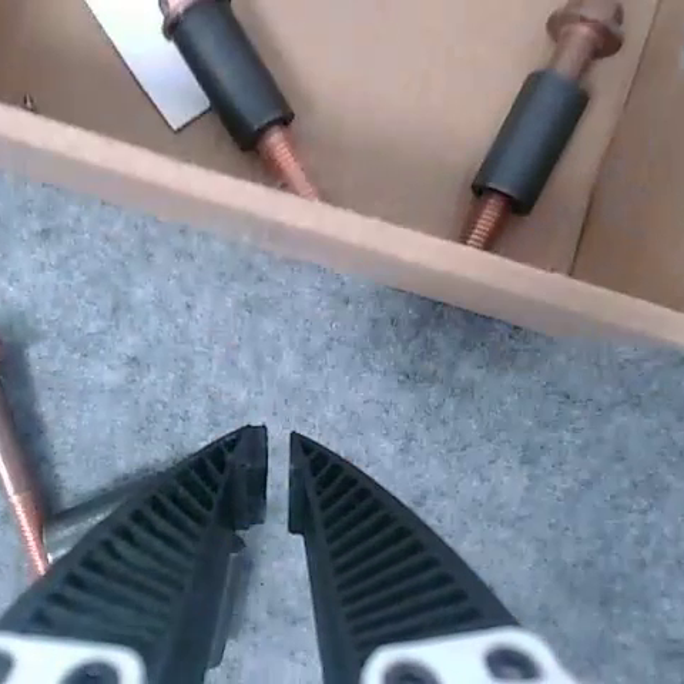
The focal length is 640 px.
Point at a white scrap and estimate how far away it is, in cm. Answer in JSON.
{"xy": [147, 52], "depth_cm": 18.0}
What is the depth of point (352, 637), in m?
0.082
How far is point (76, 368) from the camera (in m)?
0.186
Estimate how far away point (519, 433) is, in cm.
19.0
